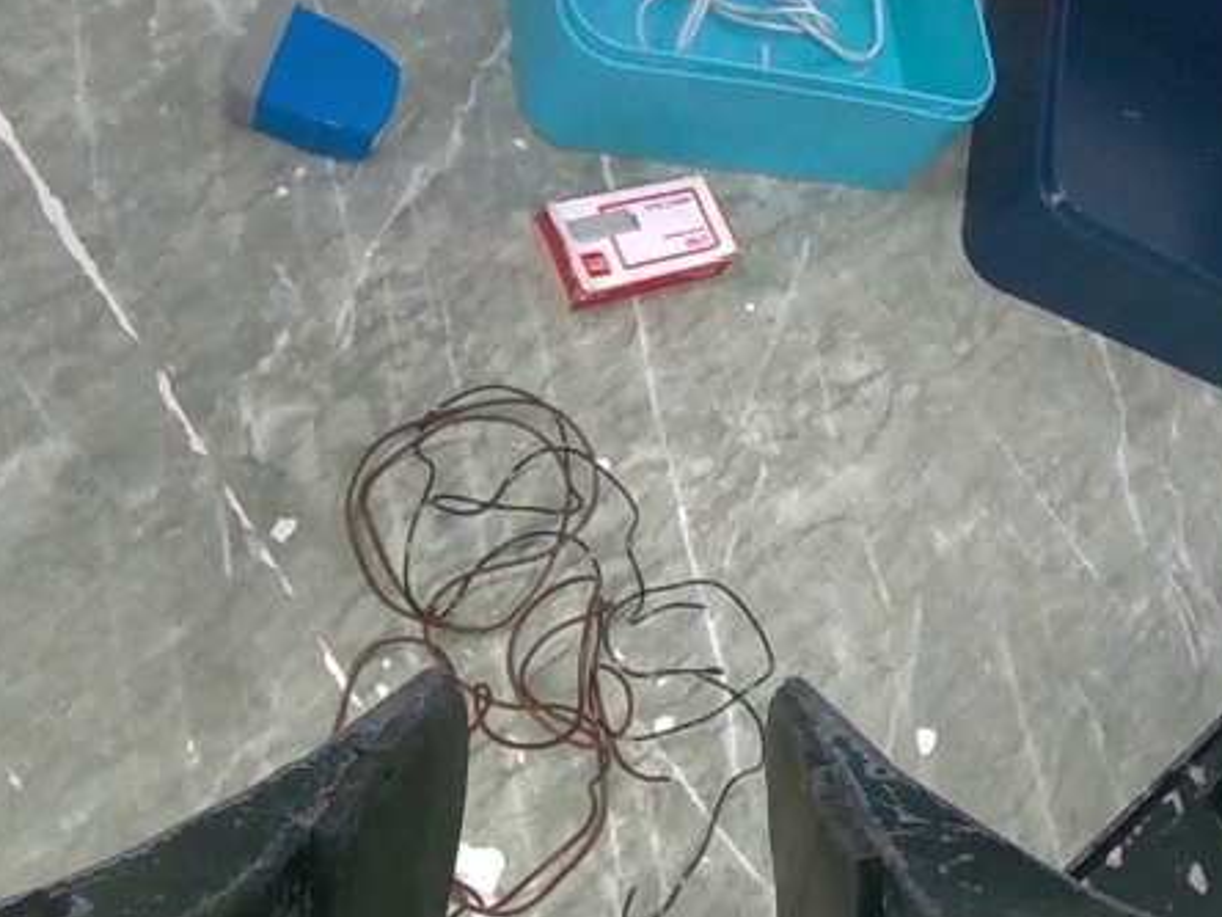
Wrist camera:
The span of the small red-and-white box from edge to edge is 0.040 m.
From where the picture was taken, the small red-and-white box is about 0.442 m away.
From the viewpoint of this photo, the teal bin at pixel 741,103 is 0.447 m away.
